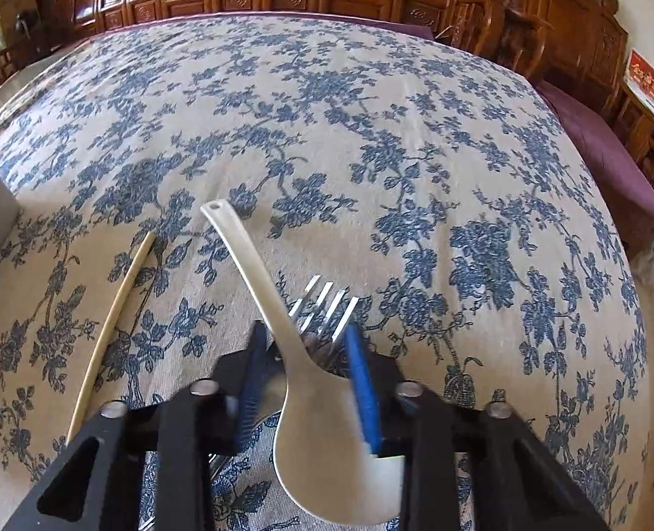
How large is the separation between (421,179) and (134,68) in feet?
1.274

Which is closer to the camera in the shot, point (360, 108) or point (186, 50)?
point (360, 108)

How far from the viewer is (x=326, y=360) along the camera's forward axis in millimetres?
128

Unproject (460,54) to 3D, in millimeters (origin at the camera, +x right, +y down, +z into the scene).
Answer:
(234, -353, 386)

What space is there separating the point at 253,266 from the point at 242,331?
3.0 cm

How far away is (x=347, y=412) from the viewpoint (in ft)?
0.365

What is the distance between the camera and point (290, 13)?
79.0 centimetres

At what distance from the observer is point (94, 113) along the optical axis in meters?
0.222

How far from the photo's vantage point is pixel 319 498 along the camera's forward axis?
0.272 feet

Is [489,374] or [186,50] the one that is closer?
[489,374]

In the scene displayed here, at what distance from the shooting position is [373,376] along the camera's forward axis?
0.282ft

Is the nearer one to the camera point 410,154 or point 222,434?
point 222,434

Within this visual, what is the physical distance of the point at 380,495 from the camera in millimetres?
87

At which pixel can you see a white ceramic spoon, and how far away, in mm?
(308,392), 112 mm

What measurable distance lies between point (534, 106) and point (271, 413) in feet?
1.577

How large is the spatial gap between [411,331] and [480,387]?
0.153ft

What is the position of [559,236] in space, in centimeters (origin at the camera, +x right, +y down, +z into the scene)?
(18.2, -2.1, 18.5)

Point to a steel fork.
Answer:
[343,320]

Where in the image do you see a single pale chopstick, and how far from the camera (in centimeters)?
(106,330), 11.9 centimeters

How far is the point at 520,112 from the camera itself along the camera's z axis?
0.292 meters
